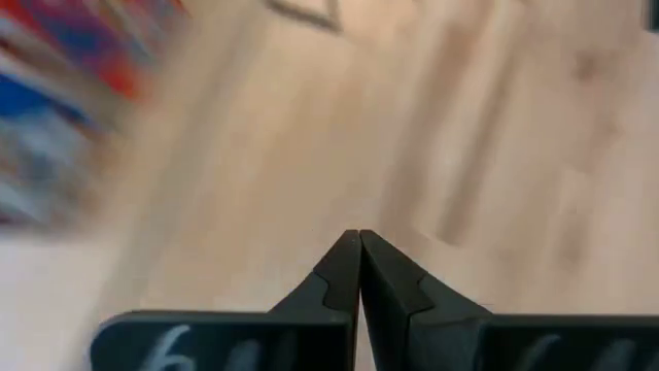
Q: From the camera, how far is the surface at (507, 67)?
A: 35.8 centimetres
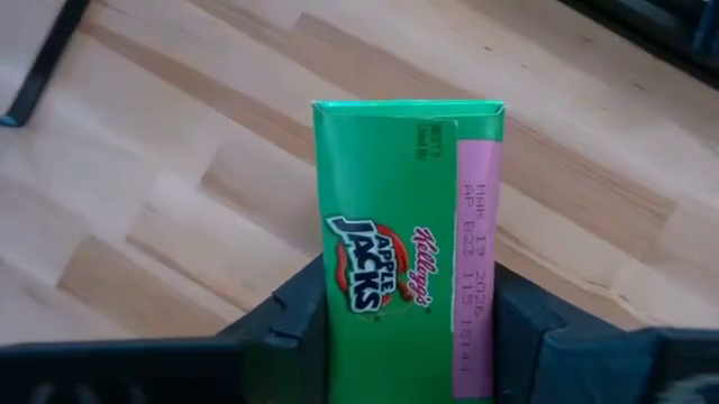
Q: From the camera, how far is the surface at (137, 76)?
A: 20.1 centimetres
